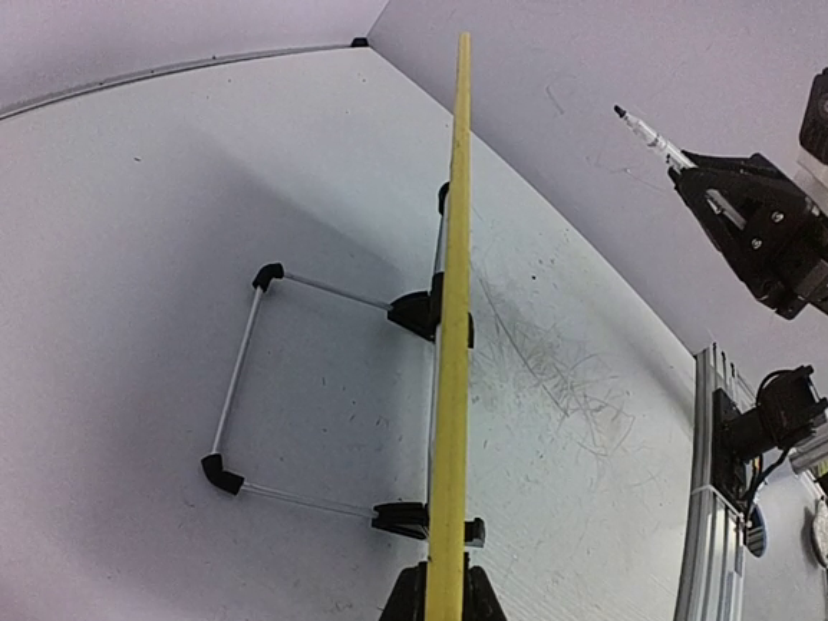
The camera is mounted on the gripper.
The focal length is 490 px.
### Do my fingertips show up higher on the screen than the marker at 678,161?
no

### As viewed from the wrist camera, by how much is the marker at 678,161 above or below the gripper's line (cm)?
up by 7.2 cm

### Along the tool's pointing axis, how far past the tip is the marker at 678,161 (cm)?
19.3 cm

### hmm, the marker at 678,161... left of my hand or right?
right

